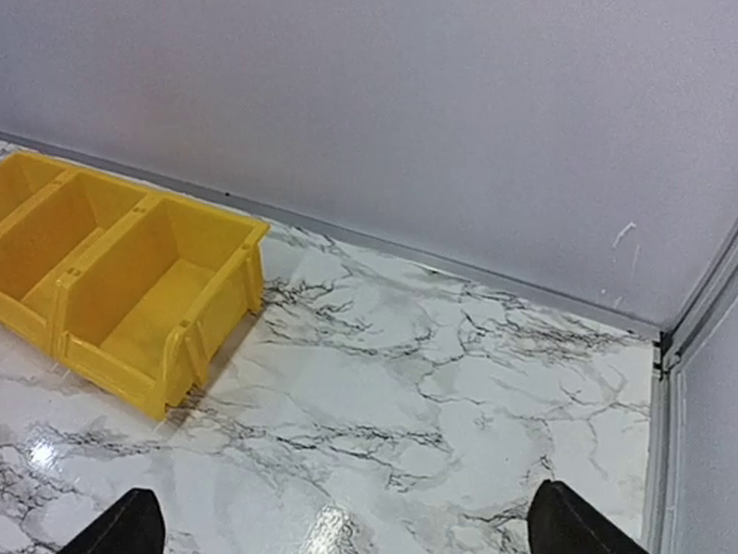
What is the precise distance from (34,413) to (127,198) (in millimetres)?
224

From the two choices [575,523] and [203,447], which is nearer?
[575,523]

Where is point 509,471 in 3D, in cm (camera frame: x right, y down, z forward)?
(10.7, 14.6, 36.0)

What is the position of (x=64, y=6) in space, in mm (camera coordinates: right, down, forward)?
(-366, -326, 484)

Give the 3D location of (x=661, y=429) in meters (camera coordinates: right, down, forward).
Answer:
(0.262, 0.137, 0.395)

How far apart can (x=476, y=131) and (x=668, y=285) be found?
0.25m

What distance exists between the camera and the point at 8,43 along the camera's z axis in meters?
0.56

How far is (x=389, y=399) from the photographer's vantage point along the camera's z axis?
0.40 m

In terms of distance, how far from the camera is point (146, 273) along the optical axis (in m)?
0.45

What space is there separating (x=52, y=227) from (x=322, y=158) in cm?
28.9

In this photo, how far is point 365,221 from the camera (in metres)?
0.55

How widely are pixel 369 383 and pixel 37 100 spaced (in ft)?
2.06

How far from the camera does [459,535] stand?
0.32 meters

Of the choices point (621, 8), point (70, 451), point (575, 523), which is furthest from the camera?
point (70, 451)

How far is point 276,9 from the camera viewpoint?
415 mm

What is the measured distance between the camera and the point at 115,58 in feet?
1.68

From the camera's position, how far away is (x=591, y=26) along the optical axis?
33.3 centimetres

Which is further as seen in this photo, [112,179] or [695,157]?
[112,179]

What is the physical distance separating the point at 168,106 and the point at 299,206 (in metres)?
0.19

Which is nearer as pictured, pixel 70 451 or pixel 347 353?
pixel 70 451

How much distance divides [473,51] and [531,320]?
24.8 cm

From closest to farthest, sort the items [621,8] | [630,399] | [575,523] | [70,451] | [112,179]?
[575,523] < [621,8] < [70,451] < [630,399] < [112,179]

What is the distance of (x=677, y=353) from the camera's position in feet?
1.52
